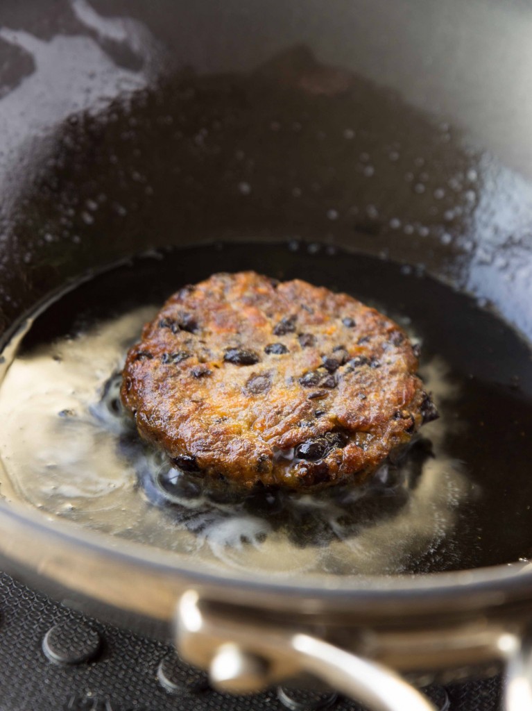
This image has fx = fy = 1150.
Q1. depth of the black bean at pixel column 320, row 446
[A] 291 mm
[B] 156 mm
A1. A

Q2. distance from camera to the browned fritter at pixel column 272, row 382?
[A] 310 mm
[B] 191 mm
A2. A

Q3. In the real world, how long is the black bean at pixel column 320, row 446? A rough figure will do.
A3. 14 mm

